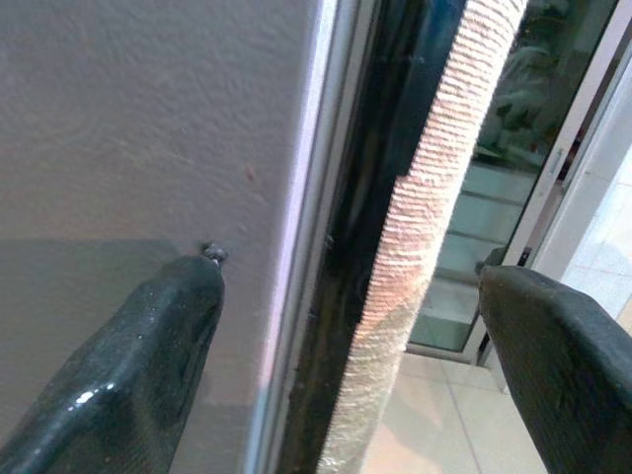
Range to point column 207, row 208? 3.8 in
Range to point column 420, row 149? 3.3 in
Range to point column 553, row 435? 2.7 in
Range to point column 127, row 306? 2.8 in
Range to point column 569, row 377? 2.6 in
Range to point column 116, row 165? 3.7 in
